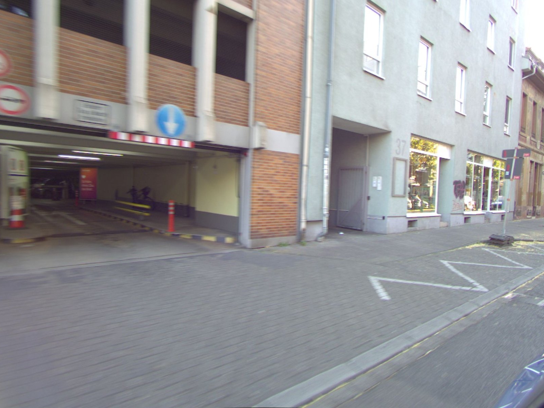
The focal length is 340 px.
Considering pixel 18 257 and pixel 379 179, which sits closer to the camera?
pixel 18 257

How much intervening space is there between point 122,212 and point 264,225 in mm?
7891

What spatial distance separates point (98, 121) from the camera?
17.4 feet

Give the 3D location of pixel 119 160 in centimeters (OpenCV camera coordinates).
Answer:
(-678, -187, 1483)

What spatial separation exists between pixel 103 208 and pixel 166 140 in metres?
10.2

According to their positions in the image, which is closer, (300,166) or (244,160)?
(244,160)

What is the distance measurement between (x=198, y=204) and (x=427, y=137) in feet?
28.5

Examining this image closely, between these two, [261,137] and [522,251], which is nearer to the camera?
[261,137]

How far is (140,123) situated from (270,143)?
3032 mm

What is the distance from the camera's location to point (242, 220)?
304 inches

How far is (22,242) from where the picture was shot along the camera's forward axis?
22.0 feet

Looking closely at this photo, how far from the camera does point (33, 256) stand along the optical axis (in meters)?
5.55

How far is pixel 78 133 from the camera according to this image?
5.42 metres

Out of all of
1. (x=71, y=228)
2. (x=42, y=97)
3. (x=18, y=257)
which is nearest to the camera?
(x=42, y=97)

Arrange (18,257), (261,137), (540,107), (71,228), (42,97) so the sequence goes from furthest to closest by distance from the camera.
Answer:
(540,107) > (71,228) > (261,137) > (18,257) > (42,97)

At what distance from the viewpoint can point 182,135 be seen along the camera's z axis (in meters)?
6.34

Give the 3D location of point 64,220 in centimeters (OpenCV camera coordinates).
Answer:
(-673, 52, 1078)

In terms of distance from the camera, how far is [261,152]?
7492 millimetres

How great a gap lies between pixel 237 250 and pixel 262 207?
1133mm

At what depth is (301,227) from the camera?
330 inches

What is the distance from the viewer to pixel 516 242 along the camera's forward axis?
1085 centimetres

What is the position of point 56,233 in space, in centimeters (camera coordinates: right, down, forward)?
(-523, 68, 809)

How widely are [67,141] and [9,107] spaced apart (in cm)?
422
